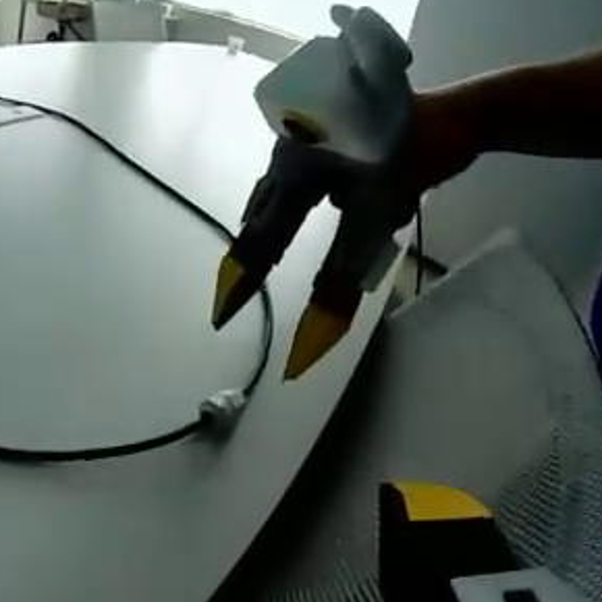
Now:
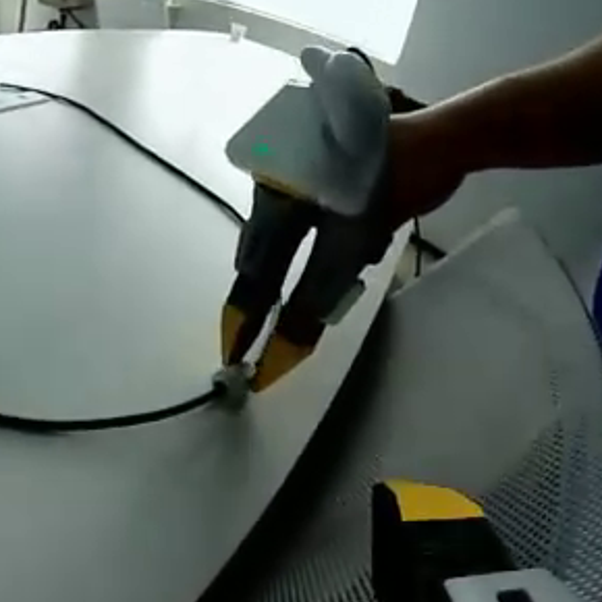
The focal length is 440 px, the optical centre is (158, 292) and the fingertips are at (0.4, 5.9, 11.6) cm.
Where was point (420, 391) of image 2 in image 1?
[415, 416]
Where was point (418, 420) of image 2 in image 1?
[412, 446]
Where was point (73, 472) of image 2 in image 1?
[60, 502]
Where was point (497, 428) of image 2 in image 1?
[495, 443]
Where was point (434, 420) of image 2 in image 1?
[429, 446]
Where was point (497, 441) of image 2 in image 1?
[495, 455]
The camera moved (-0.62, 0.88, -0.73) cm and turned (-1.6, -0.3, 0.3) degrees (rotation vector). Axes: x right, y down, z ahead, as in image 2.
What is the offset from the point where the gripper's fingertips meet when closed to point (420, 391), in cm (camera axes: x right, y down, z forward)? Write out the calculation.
Same point in image 1: (415, 416)
Lens distortion: too large to triangulate
Depth by eye ~ 27.8 cm
Right of the camera ~ 19.4 cm
Down from the camera ~ 7.3 cm
Offset = (right, down, depth) - fingertips = (19.4, 7.3, 27.8) - (0.4, 5.9, 11.6) = (19.0, 1.4, 16.2) cm
Would closing now pinch that exact spot? no
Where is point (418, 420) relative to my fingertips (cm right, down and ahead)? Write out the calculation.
Same point in image 1: (412, 446)
Lens distortion: too large to triangulate
Depth by eye ~ 25.6 cm
Right of the camera ~ 18.0 cm
Down from the camera ~ 8.9 cm
Offset = (right, down, depth) - fingertips = (18.0, 8.9, 25.6) - (0.4, 5.9, 11.6) = (17.6, 3.0, 14.0) cm
Would closing now pinch that exact spot? no
